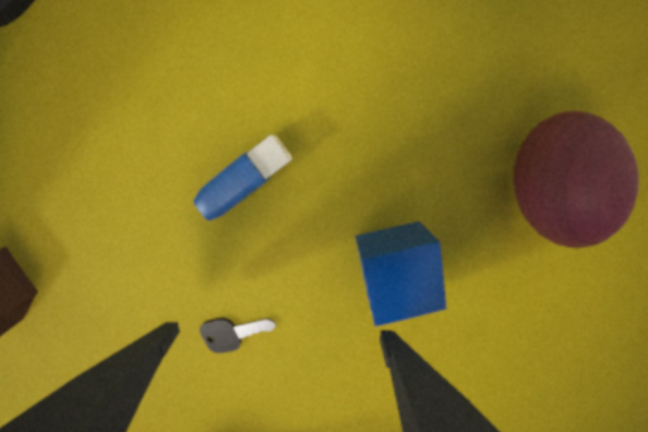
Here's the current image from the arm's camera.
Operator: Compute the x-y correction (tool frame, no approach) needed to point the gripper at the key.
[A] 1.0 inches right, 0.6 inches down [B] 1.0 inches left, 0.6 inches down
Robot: [B]
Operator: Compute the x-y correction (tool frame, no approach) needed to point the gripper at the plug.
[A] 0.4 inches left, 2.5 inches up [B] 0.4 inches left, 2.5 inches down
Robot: [A]
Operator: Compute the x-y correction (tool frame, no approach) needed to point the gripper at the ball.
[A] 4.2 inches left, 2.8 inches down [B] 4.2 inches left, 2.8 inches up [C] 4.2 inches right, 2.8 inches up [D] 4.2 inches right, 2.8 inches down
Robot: [C]
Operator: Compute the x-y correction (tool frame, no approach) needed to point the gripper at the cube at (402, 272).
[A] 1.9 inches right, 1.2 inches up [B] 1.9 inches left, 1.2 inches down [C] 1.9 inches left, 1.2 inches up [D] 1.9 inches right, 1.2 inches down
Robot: [A]
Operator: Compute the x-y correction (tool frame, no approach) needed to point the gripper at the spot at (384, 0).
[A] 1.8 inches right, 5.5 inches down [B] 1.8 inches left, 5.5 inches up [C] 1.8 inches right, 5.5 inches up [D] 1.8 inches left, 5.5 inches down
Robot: [C]
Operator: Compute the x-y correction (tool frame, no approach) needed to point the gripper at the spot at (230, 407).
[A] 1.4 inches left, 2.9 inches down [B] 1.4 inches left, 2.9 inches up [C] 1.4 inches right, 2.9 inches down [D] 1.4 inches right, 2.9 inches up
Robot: [A]
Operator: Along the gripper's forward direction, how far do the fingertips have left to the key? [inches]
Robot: 0.8 inches
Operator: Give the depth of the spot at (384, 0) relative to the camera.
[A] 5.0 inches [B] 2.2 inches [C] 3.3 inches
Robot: [A]
